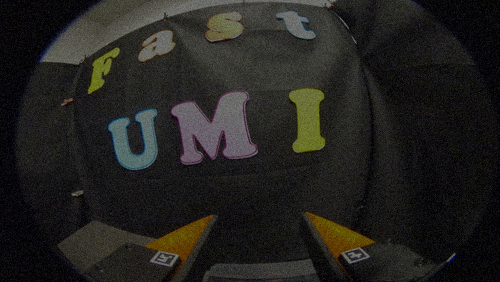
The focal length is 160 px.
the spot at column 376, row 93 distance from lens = 0.64 m
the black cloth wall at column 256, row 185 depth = 0.72 m
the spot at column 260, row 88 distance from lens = 0.70 m
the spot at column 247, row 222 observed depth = 0.73 m
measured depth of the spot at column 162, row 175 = 0.71 m
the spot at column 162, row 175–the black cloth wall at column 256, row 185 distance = 0.47 m
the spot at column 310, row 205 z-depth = 0.73 m
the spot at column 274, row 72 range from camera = 0.69 m
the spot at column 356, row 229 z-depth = 0.72 m
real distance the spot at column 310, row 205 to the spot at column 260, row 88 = 0.69 m
